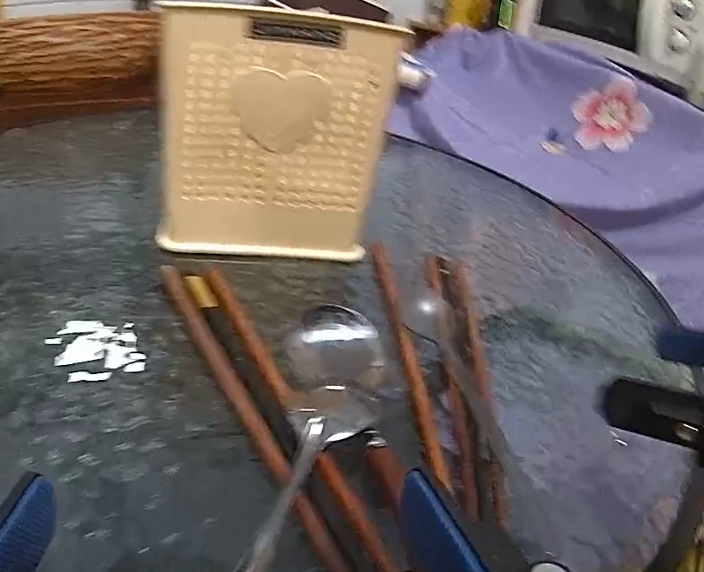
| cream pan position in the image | not in frame |
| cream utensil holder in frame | yes |
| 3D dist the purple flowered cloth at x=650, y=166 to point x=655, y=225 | 11 centimetres |
